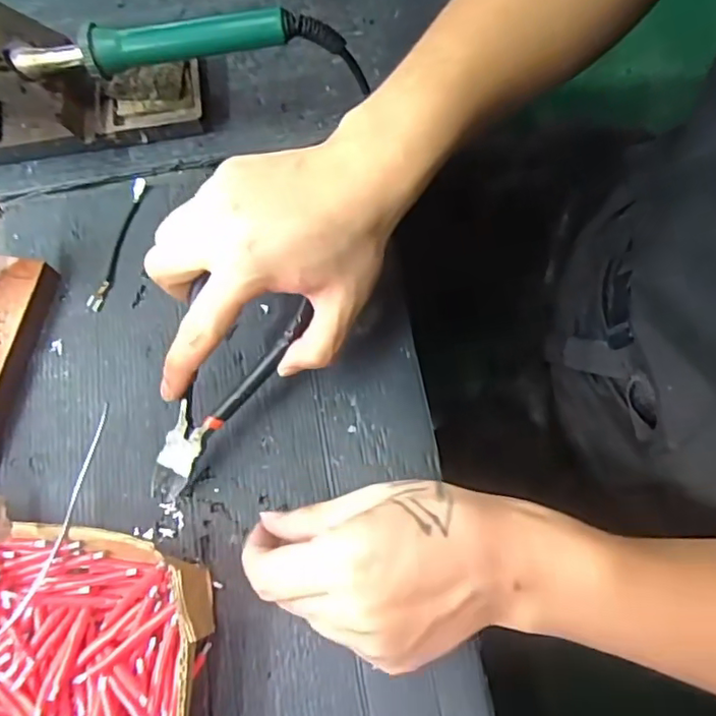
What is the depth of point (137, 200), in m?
0.399
